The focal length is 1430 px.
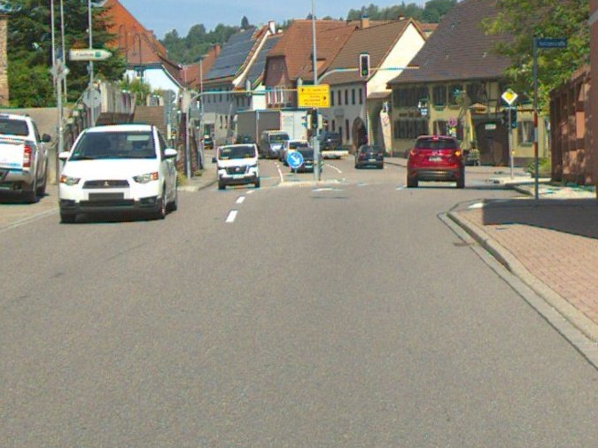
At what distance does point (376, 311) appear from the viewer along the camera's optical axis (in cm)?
1198

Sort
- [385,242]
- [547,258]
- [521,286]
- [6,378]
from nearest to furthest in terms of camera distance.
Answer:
[6,378], [521,286], [547,258], [385,242]

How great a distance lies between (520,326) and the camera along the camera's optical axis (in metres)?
11.1

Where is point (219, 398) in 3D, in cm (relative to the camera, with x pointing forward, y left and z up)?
(820, 45, -94)

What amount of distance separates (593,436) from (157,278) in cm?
796

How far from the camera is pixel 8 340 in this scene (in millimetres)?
10747

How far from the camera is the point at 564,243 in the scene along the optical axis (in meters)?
17.4

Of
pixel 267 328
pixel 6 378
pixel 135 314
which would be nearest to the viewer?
pixel 6 378

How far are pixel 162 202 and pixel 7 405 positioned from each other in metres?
16.1

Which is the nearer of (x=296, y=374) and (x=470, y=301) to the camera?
(x=296, y=374)

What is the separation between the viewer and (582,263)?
50.8 feet

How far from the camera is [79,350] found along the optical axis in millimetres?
9962

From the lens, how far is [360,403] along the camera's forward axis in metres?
8.07

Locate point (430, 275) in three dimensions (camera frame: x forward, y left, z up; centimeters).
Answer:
(1499, -138, -51)

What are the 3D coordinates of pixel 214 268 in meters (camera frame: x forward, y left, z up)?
(15.53, 0.90, -0.45)

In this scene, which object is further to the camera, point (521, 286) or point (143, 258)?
point (143, 258)

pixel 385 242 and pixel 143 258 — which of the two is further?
pixel 385 242

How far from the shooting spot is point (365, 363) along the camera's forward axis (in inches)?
366

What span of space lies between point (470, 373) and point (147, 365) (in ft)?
6.76

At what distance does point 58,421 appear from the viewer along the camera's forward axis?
24.7 feet

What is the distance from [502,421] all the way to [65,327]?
15.5ft

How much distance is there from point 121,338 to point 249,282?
12.6 ft

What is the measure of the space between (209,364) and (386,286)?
4873mm
